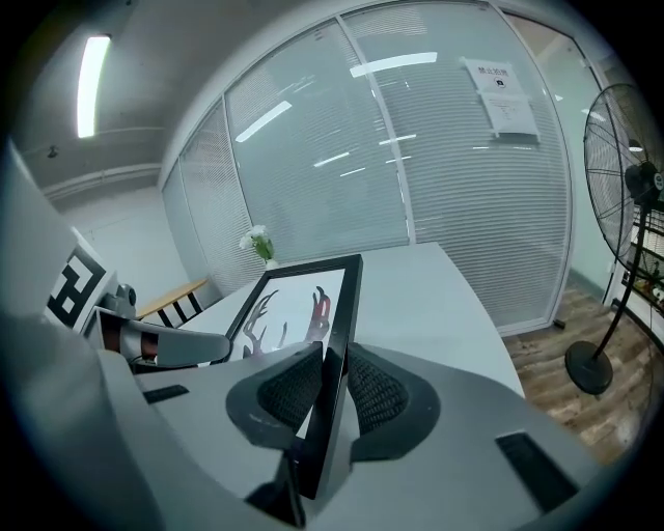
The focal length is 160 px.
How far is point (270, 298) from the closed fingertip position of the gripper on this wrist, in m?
0.090

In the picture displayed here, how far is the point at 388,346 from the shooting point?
240 millimetres

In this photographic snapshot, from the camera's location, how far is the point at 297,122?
72.8cm

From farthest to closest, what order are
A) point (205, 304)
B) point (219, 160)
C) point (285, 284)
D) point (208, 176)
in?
point (205, 304) → point (208, 176) → point (219, 160) → point (285, 284)

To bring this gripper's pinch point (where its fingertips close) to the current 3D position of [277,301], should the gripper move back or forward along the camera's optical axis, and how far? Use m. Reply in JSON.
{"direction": "forward", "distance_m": 0.053}

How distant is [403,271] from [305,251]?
2.258 feet

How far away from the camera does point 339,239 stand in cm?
90.9

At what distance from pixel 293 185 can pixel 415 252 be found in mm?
794

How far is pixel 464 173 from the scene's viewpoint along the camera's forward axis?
54.9cm

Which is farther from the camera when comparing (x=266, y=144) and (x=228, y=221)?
(x=228, y=221)

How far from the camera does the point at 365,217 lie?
0.808 m

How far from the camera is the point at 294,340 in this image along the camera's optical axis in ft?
0.422

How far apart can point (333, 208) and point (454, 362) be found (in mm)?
846

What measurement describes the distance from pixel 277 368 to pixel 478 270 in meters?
1.012

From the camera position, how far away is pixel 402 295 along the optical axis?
372mm

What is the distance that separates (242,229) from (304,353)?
1.379 metres

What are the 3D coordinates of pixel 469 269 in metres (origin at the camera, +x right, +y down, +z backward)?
(0.732, 0.015, -0.687)

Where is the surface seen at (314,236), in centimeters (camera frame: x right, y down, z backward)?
(-11.5, -18.4, -96.7)

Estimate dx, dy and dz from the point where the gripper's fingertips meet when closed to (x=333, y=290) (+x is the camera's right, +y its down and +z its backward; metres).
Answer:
(0.007, -0.030, -0.038)

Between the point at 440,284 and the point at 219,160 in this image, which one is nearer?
the point at 440,284

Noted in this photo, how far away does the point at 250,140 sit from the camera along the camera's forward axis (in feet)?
2.852

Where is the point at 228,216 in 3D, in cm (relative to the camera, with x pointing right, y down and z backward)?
(-92.5, -44.4, -120.3)

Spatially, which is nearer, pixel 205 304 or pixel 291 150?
pixel 291 150

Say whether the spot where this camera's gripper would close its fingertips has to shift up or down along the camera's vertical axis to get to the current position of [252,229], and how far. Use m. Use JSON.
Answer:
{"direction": "up", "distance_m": 0.204}

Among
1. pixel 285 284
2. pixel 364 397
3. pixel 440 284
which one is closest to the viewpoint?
pixel 364 397

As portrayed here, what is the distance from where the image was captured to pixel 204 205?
1302mm

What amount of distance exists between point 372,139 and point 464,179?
48.7 centimetres
